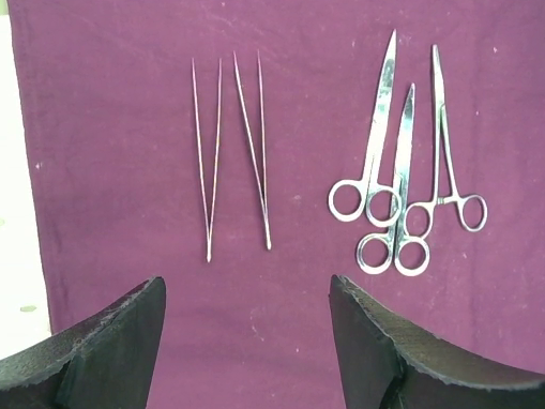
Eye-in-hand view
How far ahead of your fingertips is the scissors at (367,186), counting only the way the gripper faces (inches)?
approx. 5.1 inches
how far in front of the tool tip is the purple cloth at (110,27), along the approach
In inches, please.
approx. 6.8 inches
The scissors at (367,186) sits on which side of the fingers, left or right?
right
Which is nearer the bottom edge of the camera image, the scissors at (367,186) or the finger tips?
the finger tips
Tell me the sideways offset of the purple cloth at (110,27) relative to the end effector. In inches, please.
left by 3.5 inches
